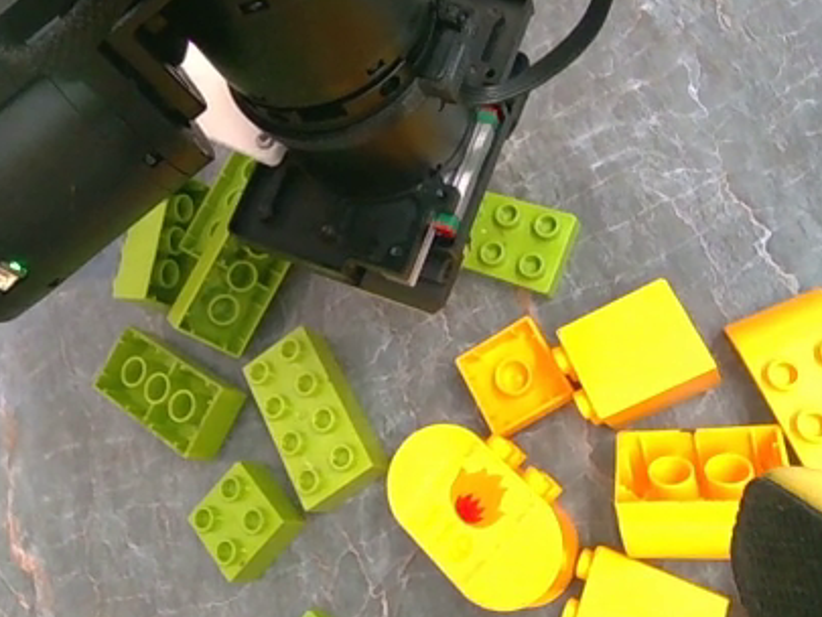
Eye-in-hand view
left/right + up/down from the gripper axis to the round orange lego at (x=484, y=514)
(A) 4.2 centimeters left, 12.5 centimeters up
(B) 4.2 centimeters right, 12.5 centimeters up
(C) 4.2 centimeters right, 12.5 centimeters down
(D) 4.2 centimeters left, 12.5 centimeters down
C

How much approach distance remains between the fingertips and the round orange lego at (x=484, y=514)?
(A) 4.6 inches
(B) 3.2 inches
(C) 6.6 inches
A

